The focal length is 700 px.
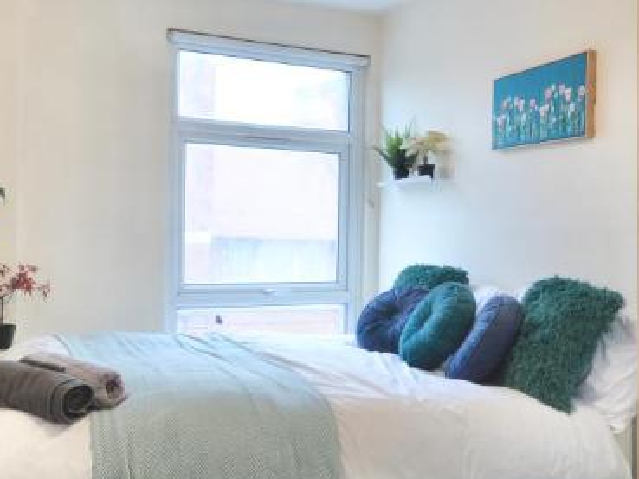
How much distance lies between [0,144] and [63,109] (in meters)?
0.37

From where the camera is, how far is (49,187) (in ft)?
11.7

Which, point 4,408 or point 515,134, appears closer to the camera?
point 4,408

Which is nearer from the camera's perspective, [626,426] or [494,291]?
[626,426]

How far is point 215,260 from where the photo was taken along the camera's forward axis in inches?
162

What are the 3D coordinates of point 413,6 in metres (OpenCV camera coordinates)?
(0.52, -1.37, 4.12)

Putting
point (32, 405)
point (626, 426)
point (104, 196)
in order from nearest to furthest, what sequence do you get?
1. point (32, 405)
2. point (626, 426)
3. point (104, 196)

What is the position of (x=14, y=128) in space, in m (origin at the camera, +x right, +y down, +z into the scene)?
(-1.58, -0.57, 3.46)

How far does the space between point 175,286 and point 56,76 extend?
1.32 metres

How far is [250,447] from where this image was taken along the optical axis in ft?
6.50

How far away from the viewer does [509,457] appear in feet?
7.46

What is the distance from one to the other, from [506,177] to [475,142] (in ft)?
1.03

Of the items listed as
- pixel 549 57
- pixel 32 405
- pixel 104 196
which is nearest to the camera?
pixel 32 405

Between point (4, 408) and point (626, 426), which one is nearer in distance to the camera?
point (4, 408)

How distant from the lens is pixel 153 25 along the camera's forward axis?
3.82 m

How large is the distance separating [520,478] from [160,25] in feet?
9.62

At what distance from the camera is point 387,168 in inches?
171

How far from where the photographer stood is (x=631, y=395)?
2480 mm

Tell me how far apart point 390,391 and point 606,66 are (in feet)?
5.03

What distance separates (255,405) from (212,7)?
106 inches

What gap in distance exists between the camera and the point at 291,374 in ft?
8.08

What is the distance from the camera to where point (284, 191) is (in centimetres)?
430

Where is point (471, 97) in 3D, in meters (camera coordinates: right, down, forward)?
(0.75, -0.72, 3.59)
